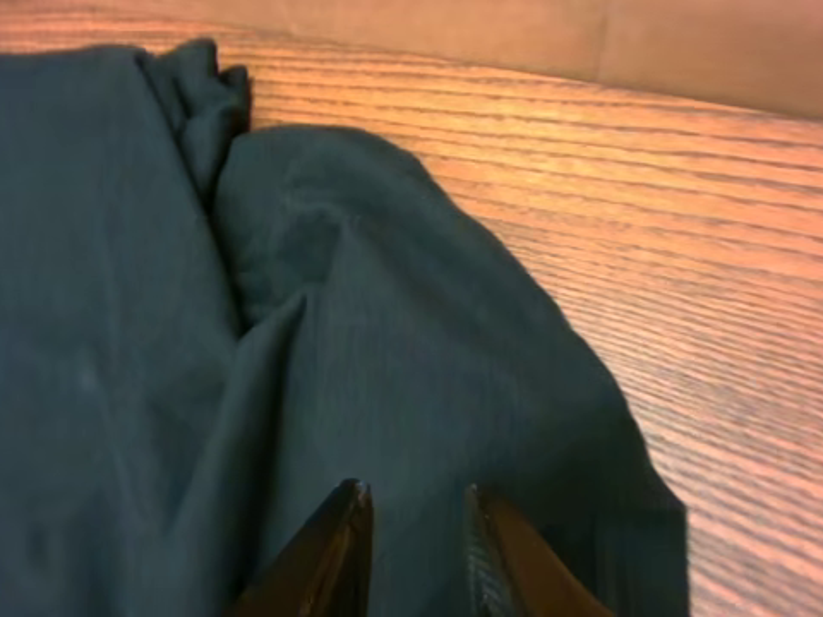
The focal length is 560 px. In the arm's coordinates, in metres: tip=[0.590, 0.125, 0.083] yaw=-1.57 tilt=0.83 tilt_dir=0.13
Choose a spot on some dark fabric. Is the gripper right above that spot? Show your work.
Dark fabric: pixel (204, 319)
Spot straight below the gripper: (451, 521)
Error right in the picture: about -0.091 m
Error up in the picture: about 0.070 m
Picture right, in the arm's axes = (cos(yaw), sin(yaw)) = (cos(-1.57), sin(-1.57)) = (0.001, -1.000)
Picture up, in the arm's axes = (-sin(yaw), cos(yaw)) = (1.000, 0.001)
Move = error right * picture right + error up * picture up = -0.091 * (0.001, -1.000) + 0.070 * (1.000, 0.001) = (0.070, 0.091) m
New position = tip + move = (0.590, 0.125) + (0.070, 0.091) = (0.660, 0.216) m
Length of the move = sqrt(0.070^2 + 0.091^2) = 0.115 m
Lined up (within 0.02 m)? 0.115 >= 0.02, so no
